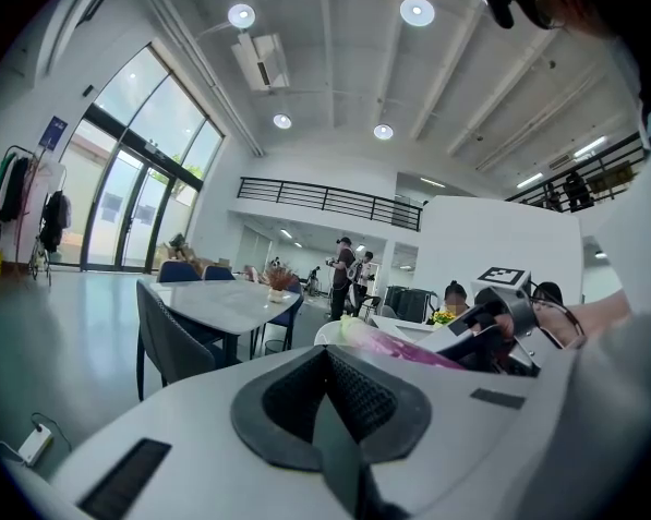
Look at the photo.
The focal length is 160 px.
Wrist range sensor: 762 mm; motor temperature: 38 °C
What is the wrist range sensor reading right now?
The wrist range sensor reads 762 mm.
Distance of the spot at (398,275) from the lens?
6.73 metres
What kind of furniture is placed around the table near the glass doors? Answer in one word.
Chairs
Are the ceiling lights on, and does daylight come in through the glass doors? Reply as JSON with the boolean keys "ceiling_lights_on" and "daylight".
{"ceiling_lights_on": true, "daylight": true}
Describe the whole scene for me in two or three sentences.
This is a bright, high-ceilinged indoor space with white walls, tall glass doors on the left and an upper level with black railings. A table with chairs stands in the middle, clothes hang on racks at the left, and people are standing in the background. In the foreground, dark gripper parts are seen over a pale surface, and someone's arm is beside another device on the right.
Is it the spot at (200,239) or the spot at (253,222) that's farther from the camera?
the spot at (253,222)
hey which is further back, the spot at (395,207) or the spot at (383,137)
the spot at (395,207)
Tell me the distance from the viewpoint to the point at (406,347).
0.13 metres
